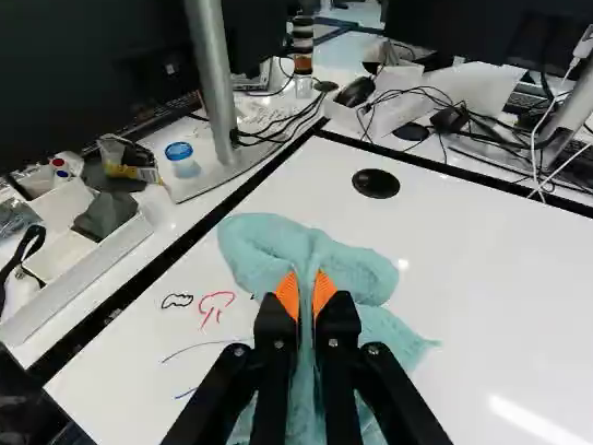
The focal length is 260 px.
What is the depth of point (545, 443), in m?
0.236
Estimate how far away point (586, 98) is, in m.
0.399
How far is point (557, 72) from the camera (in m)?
0.464
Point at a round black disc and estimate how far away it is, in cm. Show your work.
Pixel: (372, 183)
Opposite edges: (353, 178), (399, 189)
Apparent size = sqrt((399 - 353)^2 + (189 - 178)^2) = 47 px
Physical size ≈ 8.6 cm
Depth = focal length * physical size / apparent size = 260 * 8.6 / 47 = 47.6 cm
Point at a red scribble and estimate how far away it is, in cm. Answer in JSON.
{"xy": [214, 294], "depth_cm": 33.7}
